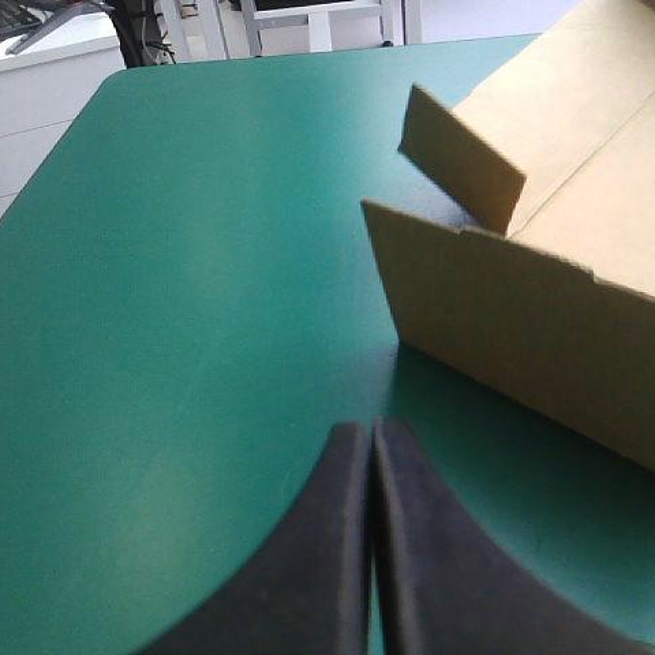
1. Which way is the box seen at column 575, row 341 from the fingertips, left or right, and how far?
Right by 87 mm
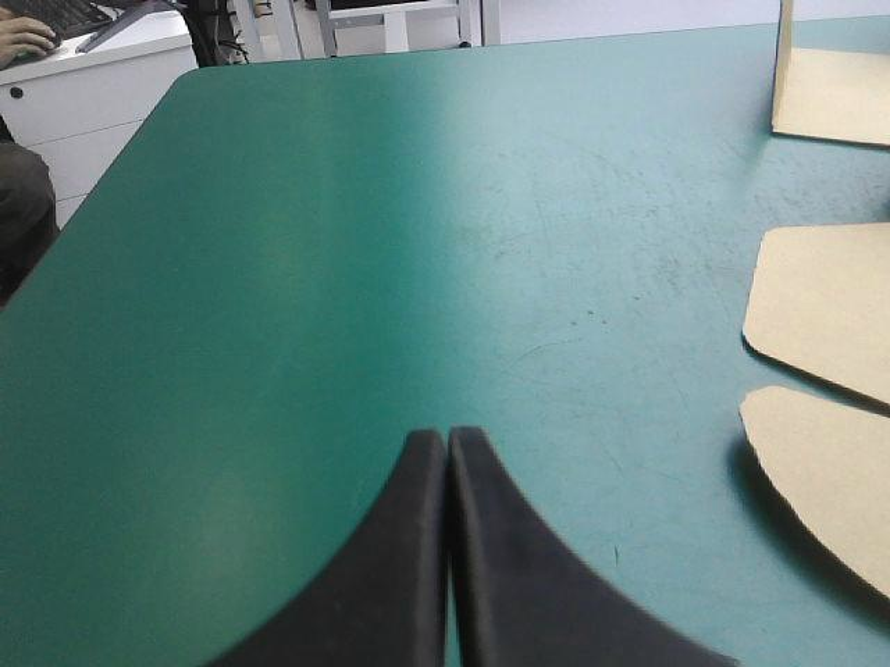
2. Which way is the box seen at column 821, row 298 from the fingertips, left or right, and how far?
Right by 213 mm
